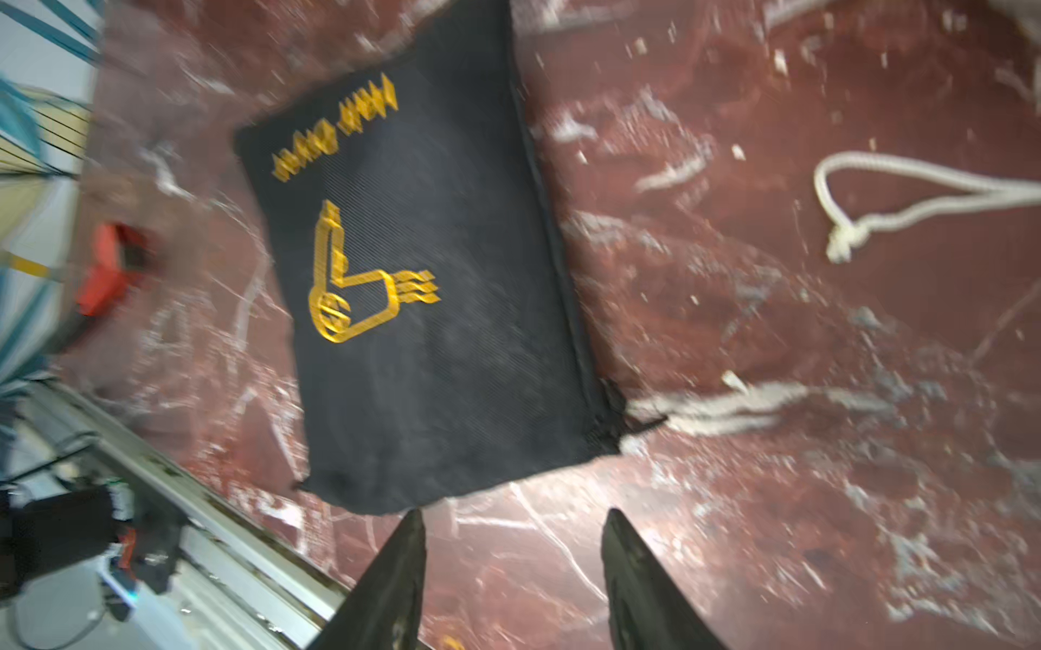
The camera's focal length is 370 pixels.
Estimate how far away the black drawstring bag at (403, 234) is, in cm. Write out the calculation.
Real size ~ 20.2 cm
Edge pixels: (358, 72), (474, 490)
Size in the image = sqrt((474 - 358)**2 + (490 - 72)**2) = 434 px
Depth = focal length * real size / size in the image = 370 * 20.2 / 434 = 17.2 cm
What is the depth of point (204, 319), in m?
0.344
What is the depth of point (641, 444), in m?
0.187
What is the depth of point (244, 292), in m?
0.322
